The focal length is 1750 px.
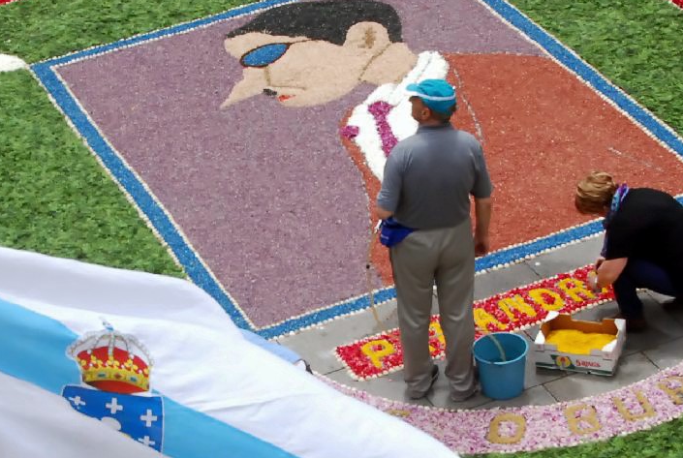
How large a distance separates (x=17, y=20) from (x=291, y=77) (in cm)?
244

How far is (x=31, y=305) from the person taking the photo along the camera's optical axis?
573 centimetres

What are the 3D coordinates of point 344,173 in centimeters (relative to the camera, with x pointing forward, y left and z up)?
(1181, -2, 37)

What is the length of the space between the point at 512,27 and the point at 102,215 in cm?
364

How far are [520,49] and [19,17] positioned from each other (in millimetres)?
3970

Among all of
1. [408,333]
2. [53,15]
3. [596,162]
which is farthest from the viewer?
[53,15]

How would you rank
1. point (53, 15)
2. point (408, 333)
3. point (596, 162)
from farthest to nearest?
point (53, 15)
point (596, 162)
point (408, 333)

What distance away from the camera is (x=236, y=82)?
42.1 ft

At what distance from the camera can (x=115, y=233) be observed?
11320 mm

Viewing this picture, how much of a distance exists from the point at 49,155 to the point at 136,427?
6.91 m

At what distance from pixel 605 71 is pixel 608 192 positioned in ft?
9.54

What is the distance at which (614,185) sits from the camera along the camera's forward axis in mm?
9959

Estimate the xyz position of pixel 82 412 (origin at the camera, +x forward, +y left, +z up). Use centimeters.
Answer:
(553, 83, -58)

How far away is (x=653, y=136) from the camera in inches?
471

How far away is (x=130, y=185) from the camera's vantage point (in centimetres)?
1183

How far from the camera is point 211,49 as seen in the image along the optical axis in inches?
522

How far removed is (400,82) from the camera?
12.6 m

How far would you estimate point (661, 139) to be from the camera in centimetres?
1191

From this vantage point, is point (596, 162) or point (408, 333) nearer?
point (408, 333)

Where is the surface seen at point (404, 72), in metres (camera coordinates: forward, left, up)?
(12.69, -0.45, 1.13)

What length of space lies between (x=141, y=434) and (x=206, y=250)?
5.70m

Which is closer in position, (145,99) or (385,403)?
(385,403)

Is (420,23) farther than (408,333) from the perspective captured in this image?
Yes
